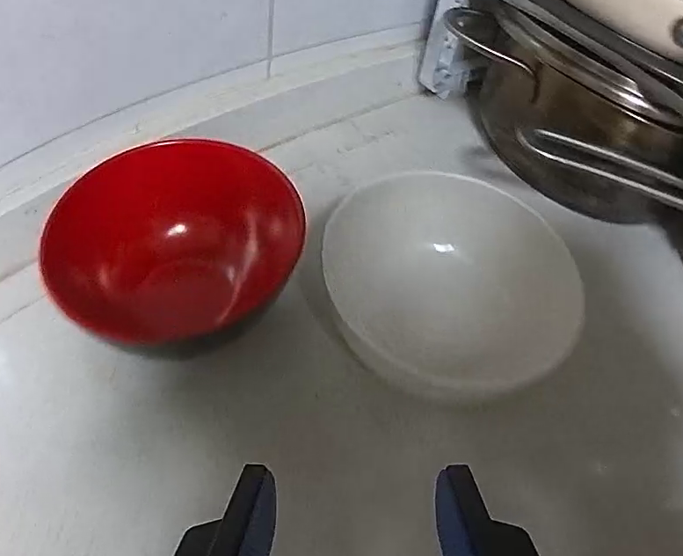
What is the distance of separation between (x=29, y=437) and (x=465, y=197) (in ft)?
0.795

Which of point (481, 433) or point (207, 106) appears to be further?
point (207, 106)

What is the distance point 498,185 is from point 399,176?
0.381 ft

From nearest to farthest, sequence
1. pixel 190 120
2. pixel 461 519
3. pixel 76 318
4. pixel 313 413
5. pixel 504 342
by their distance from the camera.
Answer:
1. pixel 461 519
2. pixel 76 318
3. pixel 313 413
4. pixel 504 342
5. pixel 190 120

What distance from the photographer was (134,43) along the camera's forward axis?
24.1 centimetres

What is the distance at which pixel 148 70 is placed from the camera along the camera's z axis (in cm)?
25.9

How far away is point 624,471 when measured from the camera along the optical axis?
9.06 inches

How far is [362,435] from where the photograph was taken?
0.755 ft

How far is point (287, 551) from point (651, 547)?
0.570 feet

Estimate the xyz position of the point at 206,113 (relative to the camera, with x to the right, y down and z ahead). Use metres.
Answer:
(-0.077, -0.095, 0.296)

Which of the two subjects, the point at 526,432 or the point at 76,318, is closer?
the point at 76,318

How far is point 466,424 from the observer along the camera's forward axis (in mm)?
239

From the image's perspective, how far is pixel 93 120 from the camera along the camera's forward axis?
0.838 feet

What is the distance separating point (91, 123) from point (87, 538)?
202 mm

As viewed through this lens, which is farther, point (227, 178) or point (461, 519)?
point (227, 178)

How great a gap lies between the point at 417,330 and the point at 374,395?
0.043 meters

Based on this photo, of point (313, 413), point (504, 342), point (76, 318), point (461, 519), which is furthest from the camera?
point (504, 342)

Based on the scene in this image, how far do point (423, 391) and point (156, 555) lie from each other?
0.137m

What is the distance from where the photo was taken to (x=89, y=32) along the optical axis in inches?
8.62

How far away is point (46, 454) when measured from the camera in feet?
0.673

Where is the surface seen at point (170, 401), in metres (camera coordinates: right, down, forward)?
(-0.077, 0.054, 0.229)

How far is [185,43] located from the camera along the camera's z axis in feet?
0.859

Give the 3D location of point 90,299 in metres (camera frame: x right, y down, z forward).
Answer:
(-0.110, 0.007, 0.219)
